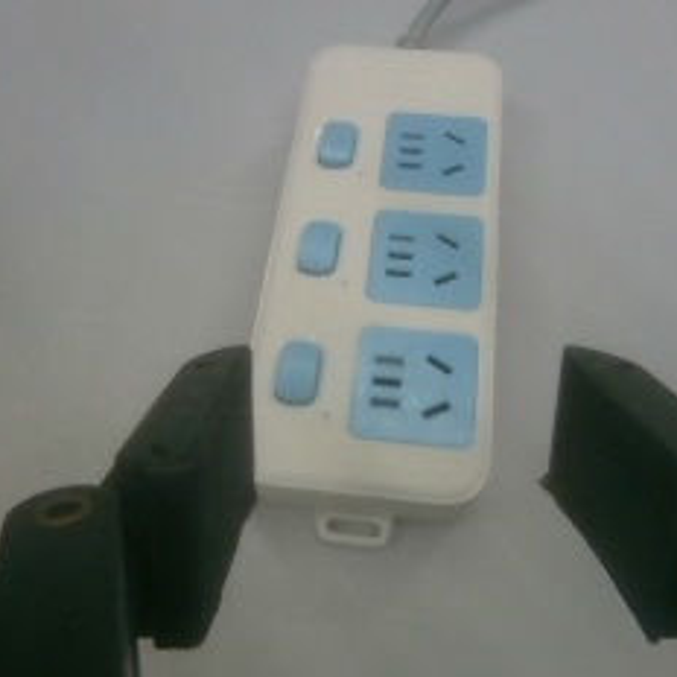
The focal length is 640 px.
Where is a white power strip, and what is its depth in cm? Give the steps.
Pixel: (374, 342)
Edges: (265, 293), (495, 299)
Span in the image = √((495 − 265)² + (299 − 293)²) = 230 px
Physical span ≈ 7.0 cm
Distance from the camera = focal length × physical span / span in the image = 640 × 7.0 / 230 = 19.5 cm
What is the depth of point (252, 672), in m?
0.177
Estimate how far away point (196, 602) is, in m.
0.074
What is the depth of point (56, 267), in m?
0.233
